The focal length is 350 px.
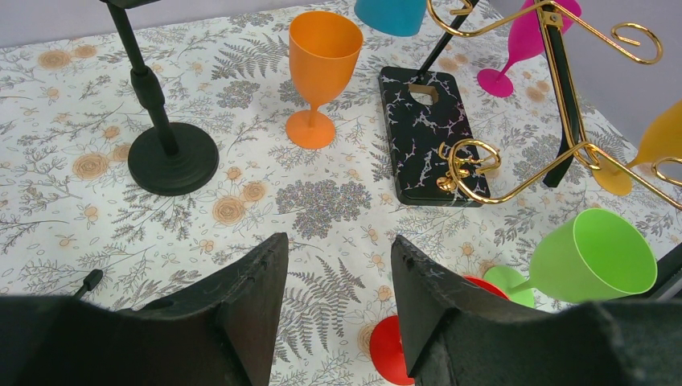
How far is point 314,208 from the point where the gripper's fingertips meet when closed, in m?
0.316

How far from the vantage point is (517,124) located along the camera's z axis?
0.623 metres

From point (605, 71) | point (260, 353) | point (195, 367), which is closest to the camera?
point (195, 367)

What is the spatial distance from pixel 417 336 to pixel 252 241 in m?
0.356

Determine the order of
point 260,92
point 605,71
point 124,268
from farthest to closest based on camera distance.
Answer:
1. point 605,71
2. point 260,92
3. point 124,268

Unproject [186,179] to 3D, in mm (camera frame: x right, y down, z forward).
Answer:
(-197, -21, 433)

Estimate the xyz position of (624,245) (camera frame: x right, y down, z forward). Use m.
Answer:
(0.278, 0.048, 0.337)

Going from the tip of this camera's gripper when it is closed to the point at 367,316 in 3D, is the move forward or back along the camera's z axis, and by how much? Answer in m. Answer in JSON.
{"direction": "forward", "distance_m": 0.259}

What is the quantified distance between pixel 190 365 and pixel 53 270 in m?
0.425

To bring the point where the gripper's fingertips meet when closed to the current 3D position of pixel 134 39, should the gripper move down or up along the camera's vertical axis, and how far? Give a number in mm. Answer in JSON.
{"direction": "up", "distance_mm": 154}

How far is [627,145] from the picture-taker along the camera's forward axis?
0.652 m

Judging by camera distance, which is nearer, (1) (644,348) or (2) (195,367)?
(1) (644,348)

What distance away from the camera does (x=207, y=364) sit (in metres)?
0.062

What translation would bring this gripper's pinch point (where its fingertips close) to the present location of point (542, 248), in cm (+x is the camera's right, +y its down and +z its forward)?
(20.7, 3.4, 20.3)

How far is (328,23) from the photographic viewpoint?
41.2 cm

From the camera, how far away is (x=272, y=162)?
487mm

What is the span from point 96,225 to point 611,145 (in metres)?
0.841

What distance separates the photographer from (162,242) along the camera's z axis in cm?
40.4

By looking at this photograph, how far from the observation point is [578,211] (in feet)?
1.802

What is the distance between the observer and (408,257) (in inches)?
4.42

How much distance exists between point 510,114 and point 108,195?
0.648m

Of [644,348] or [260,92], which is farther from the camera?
[260,92]

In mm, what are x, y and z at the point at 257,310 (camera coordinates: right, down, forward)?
(-24, 32, 96)

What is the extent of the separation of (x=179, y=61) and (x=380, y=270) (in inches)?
17.56

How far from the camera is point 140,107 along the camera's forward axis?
1.605 ft

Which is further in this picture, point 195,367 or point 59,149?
point 59,149

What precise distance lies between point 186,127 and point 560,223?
0.570 metres
